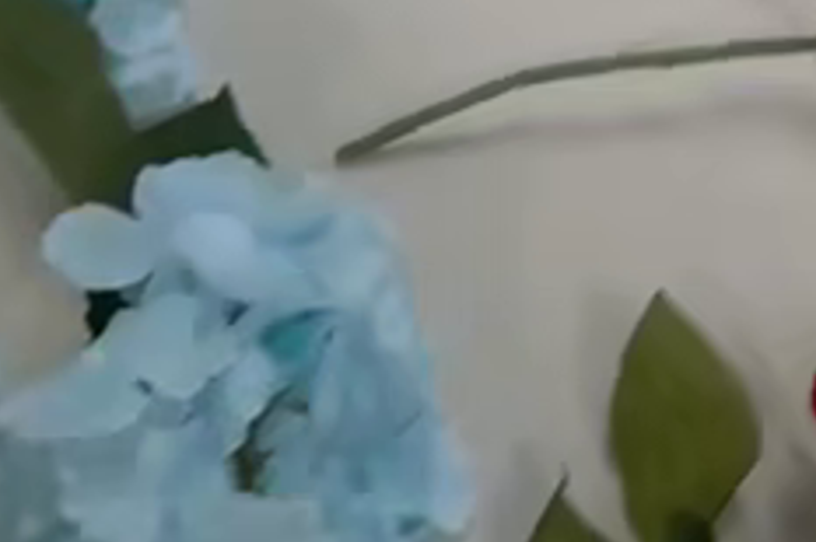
**Question:** I'm wondering whether the big green leaf at pixel (677, 428) is less wide than 8.2 centimetres.
A. No
B. Yes
**Answer:** B. Yes

**Question:** how long is the big green leaf at pixel (677, 428)
A. 6.1 centimetres
B. 3.5 centimetres
C. 2.0 centimetres
D. 10.8 centimetres
**Answer:** A. 6.1 centimetres

